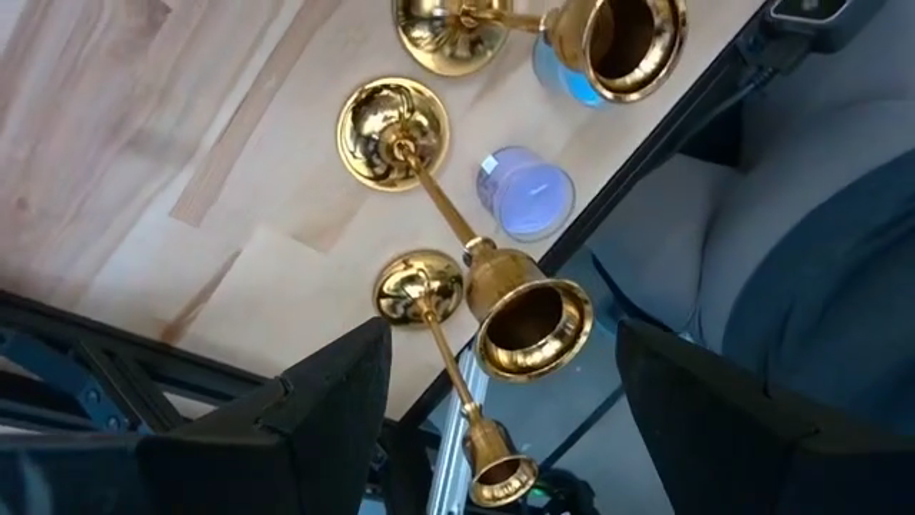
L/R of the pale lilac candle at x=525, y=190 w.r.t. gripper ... right
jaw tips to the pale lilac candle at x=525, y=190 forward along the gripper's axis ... 181mm
